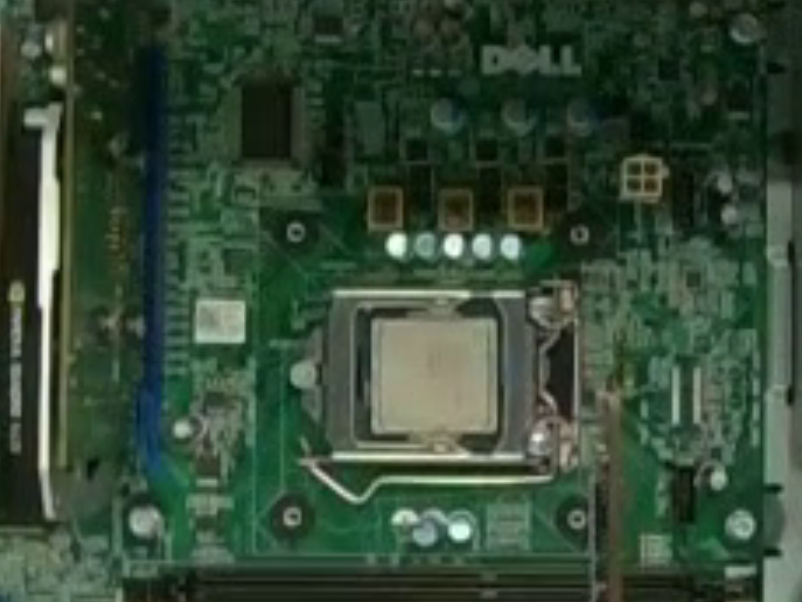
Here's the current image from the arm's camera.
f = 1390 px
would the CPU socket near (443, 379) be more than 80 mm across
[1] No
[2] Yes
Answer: 1
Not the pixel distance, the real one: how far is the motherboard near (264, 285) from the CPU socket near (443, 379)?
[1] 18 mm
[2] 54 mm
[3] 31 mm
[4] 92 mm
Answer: 2
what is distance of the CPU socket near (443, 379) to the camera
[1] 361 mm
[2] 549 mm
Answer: 1
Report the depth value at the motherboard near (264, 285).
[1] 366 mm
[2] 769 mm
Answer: 1
